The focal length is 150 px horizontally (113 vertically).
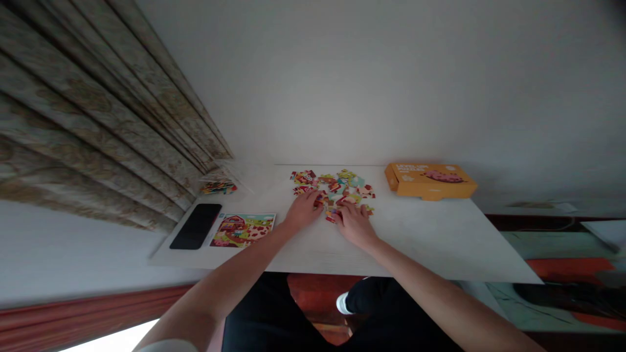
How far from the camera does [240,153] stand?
0.599 metres

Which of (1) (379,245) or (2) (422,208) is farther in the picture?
(2) (422,208)

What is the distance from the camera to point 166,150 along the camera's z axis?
1.250ft

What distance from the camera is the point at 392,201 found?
1.597 ft

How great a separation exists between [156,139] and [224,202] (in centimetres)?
27.9

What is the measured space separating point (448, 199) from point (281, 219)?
1.750 feet

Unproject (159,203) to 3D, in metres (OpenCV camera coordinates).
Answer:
(-0.369, 0.087, 0.373)

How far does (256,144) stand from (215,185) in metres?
0.258

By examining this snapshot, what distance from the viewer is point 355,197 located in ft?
1.636

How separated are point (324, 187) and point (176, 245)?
465mm

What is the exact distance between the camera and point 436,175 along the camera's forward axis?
19.25 inches

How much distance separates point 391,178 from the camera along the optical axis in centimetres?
52.4

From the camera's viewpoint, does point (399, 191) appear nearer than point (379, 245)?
No

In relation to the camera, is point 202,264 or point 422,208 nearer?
point 202,264

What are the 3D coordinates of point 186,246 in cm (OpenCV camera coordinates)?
(-32.9, 24.7, 40.4)

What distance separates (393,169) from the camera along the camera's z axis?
521 mm

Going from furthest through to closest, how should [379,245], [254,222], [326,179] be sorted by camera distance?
[326,179]
[254,222]
[379,245]

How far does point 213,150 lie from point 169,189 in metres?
0.247

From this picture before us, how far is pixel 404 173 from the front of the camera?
503mm

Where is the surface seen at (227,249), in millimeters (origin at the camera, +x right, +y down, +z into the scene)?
(-215, 251, 397)

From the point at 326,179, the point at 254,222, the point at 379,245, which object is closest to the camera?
the point at 379,245

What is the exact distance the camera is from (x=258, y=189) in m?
0.515

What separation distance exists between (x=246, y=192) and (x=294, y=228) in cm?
23.0
